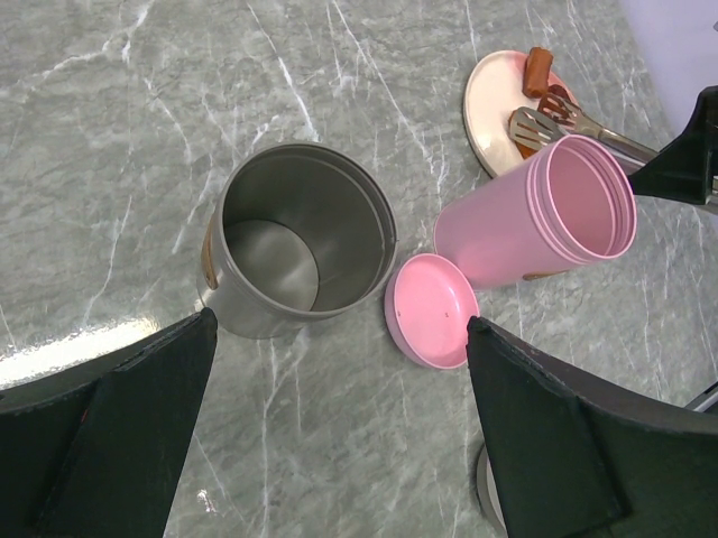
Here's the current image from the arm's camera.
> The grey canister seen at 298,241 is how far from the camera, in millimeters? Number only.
405
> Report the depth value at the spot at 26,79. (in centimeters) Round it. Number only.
34
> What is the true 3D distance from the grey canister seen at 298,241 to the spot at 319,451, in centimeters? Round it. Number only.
19
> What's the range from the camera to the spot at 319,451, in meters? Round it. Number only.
0.38
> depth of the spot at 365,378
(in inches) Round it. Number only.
16
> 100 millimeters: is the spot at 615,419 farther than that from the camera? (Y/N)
N
